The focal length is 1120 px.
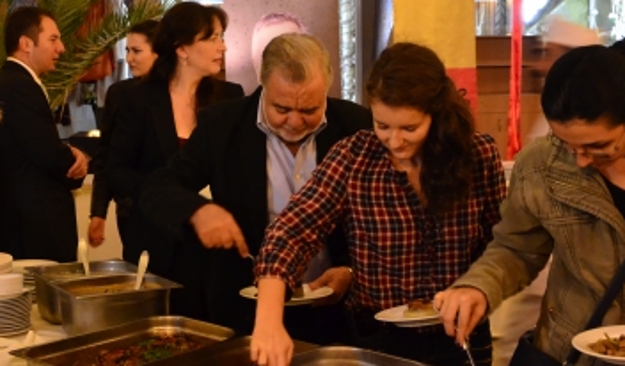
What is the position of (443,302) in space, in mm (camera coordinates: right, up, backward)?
(237, -218, -2069)

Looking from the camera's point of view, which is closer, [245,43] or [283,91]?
[283,91]

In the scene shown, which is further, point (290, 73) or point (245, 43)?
point (245, 43)

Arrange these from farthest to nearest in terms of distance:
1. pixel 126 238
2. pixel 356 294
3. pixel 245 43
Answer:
pixel 245 43, pixel 126 238, pixel 356 294

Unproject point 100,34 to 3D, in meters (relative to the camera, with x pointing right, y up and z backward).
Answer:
(-1.21, 0.85, -6.35)

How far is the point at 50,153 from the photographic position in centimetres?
384

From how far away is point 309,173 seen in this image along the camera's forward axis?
2.71 m

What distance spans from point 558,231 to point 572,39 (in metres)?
6.03

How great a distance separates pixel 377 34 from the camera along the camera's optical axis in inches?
332

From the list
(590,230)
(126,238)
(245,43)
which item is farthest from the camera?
(245,43)

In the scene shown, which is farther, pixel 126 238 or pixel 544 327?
pixel 126 238

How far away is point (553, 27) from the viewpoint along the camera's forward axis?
8.41 meters

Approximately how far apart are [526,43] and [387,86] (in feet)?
19.4

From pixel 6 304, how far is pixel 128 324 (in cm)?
38

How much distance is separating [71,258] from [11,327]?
4.49 feet

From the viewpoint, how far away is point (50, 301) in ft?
9.30

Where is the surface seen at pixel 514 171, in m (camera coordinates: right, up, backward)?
(0.38, 0.02, -2.16)

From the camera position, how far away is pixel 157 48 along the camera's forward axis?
3.66 meters

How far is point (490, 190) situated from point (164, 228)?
78 centimetres

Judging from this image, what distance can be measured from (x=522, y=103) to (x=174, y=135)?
4744 mm

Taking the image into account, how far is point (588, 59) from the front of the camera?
1.91 metres

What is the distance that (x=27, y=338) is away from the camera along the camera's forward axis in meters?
2.71

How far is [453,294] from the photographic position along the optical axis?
6.82 feet
